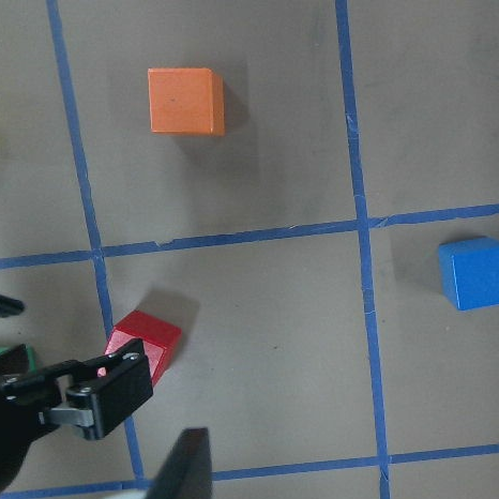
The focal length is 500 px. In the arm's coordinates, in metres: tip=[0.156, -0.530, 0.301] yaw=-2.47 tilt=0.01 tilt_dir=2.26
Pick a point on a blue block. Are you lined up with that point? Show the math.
Blue block: pixel (477, 278)
Spot straight below the gripper: (335, 278)
Offset right in the picture ≈ 0.116 m
Offset up in the picture ≈ 0.006 m
Picture right, in the arm's axes = (cos(yaw), sin(yaw)) = (cos(-2.47), sin(-2.47)) = (-0.783, -0.622)
Picture up, in the arm's axes = (-sin(yaw), cos(yaw)) = (0.622, -0.783)
Move = offset right · picture right + offset up · picture up = 0.116 · (-0.783, -0.622) + 0.006 · (0.622, -0.783) = (-0.087, -0.077) m
New position = tip + move = (0.156, -0.530) + (-0.087, -0.077) = (0.069, -0.607) m
Length of the move = √((-0.087)² + (-0.077)²) = 0.116 m
Lined up (within 0.02 m)? 0.116 ≥ 0.02, so no
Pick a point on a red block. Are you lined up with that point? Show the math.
Red block: pixel (161, 336)
Spot straight below the gripper: (335, 278)
Offset right in the picture ≈ -0.155 m
Offset up in the picture ≈ -0.043 m
Picture right, in the arm's axes = (cos(yaw), sin(yaw)) = (cos(-2.47), sin(-2.47)) = (-0.783, -0.622)
Picture up, in the arm's axes = (-sin(yaw), cos(yaw)) = (0.622, -0.783)
Move = offset right · picture right + offset up · picture up = -0.155 · (-0.783, -0.622) + (-0.043) · (0.622, -0.783) = (0.095, 0.130) m
New position = tip + move = (0.156, -0.530) + (0.095, 0.130) = (0.251, -0.400) m
Length of the move = √(0.095² + 0.130²) = 0.161 m
Lined up (within 0.02 m)? 0.161 ≥ 0.02, so no
